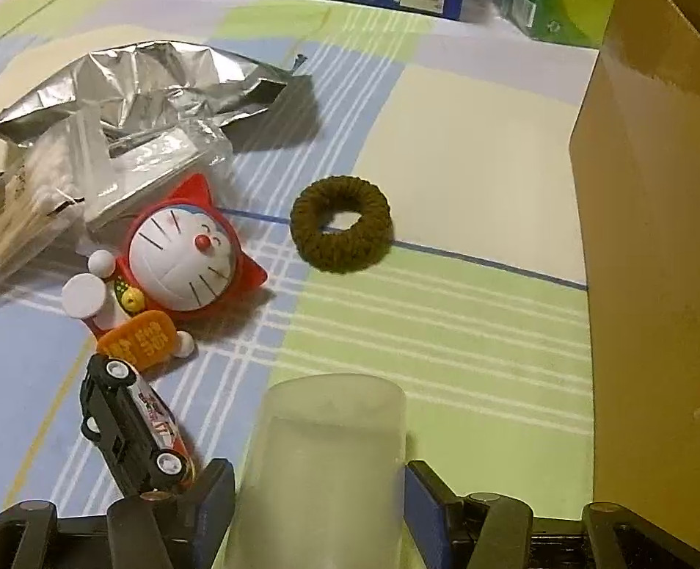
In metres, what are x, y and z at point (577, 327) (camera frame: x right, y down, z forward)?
(0.100, 0.017, 0.227)

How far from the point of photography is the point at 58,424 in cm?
17.9

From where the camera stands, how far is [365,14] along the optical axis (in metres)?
0.395

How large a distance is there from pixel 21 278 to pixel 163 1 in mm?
312

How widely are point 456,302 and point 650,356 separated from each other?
0.297 ft

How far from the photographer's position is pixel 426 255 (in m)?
0.245

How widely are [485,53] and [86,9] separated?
34.6 centimetres

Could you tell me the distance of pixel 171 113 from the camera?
0.892ft

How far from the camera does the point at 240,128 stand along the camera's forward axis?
295 mm

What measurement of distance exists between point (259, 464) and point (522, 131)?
26.6 cm

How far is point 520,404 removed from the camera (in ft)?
0.657

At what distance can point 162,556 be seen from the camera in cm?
7.1

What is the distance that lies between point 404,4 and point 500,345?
0.321 m

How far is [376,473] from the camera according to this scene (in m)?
0.127

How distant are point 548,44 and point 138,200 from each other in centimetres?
36.5

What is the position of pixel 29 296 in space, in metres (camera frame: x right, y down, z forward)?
(-0.142, 0.003, 0.215)

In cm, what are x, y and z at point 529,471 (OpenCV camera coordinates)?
(6.5, 6.6, 18.2)

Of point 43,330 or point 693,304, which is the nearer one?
point 693,304

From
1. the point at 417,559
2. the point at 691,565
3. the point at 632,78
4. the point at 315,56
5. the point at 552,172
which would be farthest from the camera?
the point at 315,56

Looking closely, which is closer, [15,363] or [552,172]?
[15,363]

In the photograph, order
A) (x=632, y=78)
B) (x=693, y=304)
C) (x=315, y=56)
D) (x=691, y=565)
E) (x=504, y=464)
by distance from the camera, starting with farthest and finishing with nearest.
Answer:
(x=315, y=56) → (x=632, y=78) → (x=504, y=464) → (x=693, y=304) → (x=691, y=565)

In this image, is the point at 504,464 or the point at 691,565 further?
the point at 504,464

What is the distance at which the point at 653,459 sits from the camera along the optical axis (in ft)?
0.449
